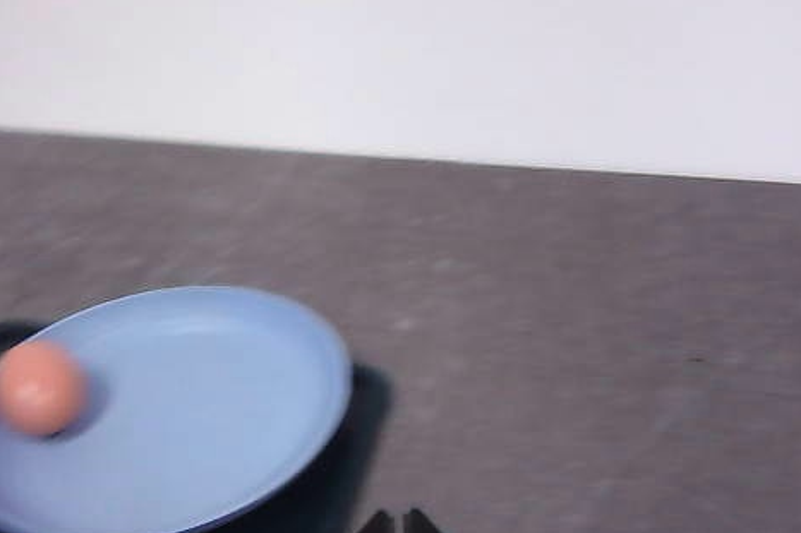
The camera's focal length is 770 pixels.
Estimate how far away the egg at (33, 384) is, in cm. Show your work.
Physical size ≈ 5.1 cm
Edge pixels: (3, 354), (71, 422)
Apparent size = √((71 - 3)² + (422 - 354)²) = 96 px
Depth = focal length × physical size / apparent size = 770 × 5.1 / 96 = 40.9 cm
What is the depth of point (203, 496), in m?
0.382
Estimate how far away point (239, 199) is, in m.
0.664
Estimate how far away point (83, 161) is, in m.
0.723
